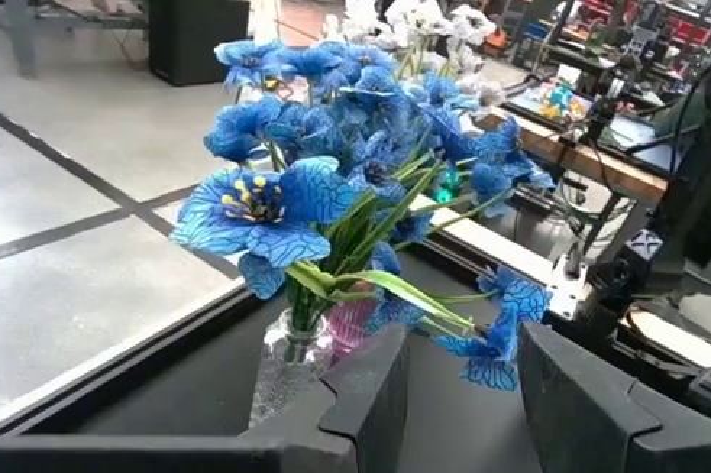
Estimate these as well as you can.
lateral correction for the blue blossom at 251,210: Left
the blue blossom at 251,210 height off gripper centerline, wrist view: Up by 33 millimeters
